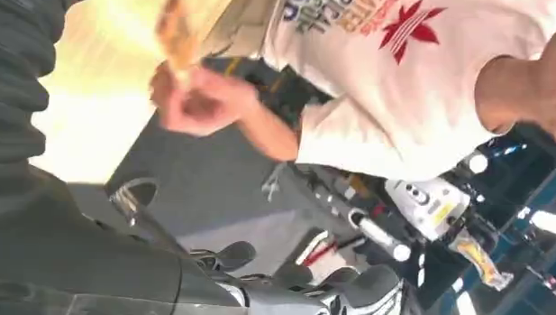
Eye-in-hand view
Is distance camera to point x=432, y=202 smaller than 350 centimetres? True or false?

True

How much distance separates the camera from point x=118, y=196 (centimetres)?

~204.1 centimetres

Work out how far point x=381, y=64 is from the camera's viewpoint. In centimetres, please.

~73.7 centimetres

Estimate how far point x=369, y=23 lies from point x=431, y=42 in the physical scene. In centimetres, please.

~12.6 centimetres

Next, the distance between point x=523, y=32 and point x=432, y=202. In centimetres, please.

~130.5 centimetres

Let me know the depth of point x=523, y=32. In centimetres, please.

~64.9 centimetres

From where this photo was taken, how far away is point x=514, y=28 (centimetres)?

~65.1 centimetres

Report the depth value at point x=369, y=23. In centimetres, please.

~74.8 centimetres

